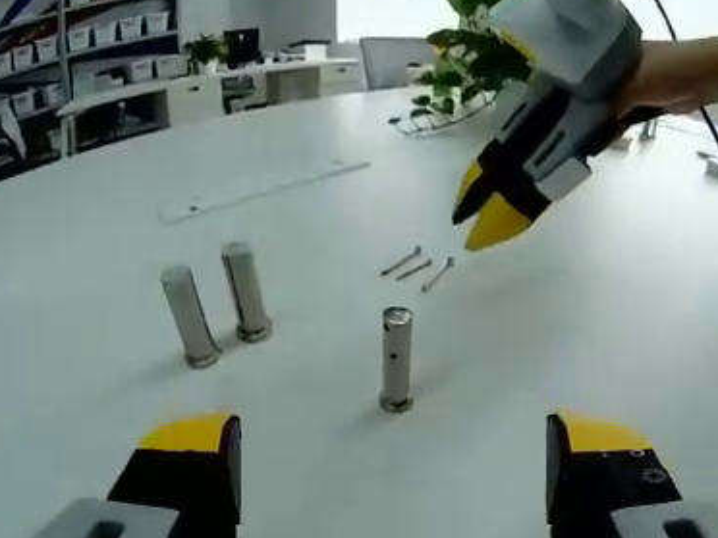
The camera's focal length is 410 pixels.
### From the surface at <209, 10>, how far is the surface at <564, 481>?
(1) 5780 mm
(2) 12671 mm
(3) 8558 mm
(1)

### the depth at the surface at <564, 481>?
(1) 127 mm
(2) 361 mm
(3) 75 mm
(4) 214 mm
(3)

### Please tell me the depth of the surface at <209, 10> as seen from the camera.
(1) 4300 mm
(2) 9325 mm
(1)

